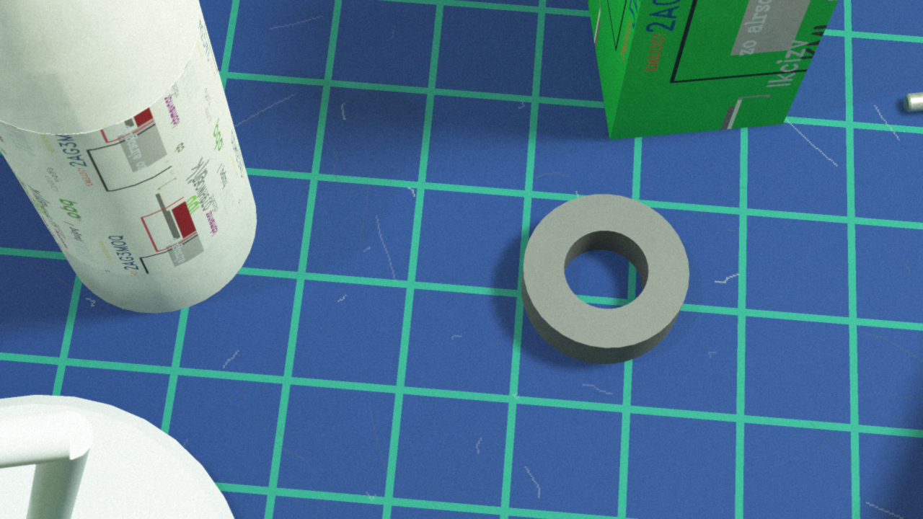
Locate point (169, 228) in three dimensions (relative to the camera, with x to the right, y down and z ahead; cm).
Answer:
(-10.0, -1.1, 51.3)

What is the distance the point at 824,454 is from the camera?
21.97 inches

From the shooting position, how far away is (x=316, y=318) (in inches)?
22.70

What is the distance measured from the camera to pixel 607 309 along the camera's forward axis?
0.559 metres

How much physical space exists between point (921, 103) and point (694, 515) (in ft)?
0.644

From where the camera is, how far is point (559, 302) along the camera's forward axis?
1.836 feet

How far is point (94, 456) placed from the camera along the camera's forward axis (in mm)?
536

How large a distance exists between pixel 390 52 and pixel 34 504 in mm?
288

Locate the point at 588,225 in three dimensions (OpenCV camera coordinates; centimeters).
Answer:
(4.9, -1.3, 57.2)

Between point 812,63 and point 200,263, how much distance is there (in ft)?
0.871

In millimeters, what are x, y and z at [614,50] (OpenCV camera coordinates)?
(59, -80, 576)

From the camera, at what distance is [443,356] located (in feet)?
1.874

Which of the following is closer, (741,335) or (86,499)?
(86,499)

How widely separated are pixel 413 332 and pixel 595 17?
15.2cm

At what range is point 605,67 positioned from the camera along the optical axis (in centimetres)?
60.1

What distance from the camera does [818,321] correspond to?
1.897 feet

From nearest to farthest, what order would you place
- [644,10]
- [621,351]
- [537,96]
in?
1. [644,10]
2. [621,351]
3. [537,96]

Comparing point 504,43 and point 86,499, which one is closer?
point 86,499

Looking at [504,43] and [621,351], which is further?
[504,43]

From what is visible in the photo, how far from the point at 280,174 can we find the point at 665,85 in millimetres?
157

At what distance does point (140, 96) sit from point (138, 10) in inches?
1.37

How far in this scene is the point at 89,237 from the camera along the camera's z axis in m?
0.511

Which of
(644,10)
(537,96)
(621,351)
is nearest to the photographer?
(644,10)
